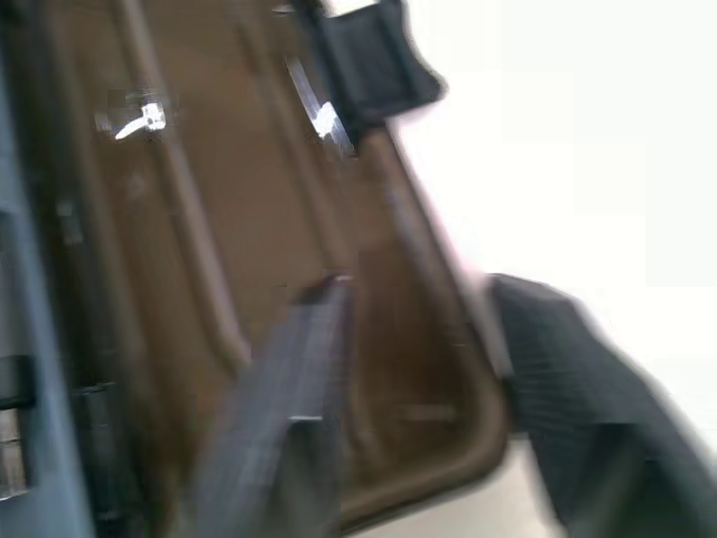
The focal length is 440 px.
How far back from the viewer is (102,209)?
0.097m

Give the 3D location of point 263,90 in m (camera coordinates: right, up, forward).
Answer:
(-0.021, 0.042, 0.105)

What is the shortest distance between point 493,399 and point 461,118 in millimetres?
72

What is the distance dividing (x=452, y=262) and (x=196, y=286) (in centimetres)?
5.6

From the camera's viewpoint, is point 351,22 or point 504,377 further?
point 351,22

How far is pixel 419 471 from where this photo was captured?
8.2 centimetres

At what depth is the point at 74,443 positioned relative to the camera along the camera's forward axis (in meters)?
0.079

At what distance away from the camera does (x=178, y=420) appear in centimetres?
8.5

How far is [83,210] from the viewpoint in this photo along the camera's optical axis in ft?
0.312

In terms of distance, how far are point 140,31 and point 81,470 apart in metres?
0.100

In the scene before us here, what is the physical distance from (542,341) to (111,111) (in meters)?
0.106

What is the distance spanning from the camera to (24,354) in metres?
0.082

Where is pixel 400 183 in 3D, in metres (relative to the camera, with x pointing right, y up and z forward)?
(0.011, 0.020, 0.104)

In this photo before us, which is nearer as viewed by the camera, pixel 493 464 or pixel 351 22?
pixel 493 464

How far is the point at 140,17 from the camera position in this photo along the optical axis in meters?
0.109

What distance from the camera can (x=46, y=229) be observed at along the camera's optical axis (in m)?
0.090

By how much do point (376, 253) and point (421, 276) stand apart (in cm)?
1.1

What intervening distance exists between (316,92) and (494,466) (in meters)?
0.087

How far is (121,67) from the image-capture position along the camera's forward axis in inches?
4.21

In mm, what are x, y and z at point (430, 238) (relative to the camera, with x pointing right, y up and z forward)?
(18, 7, 100)
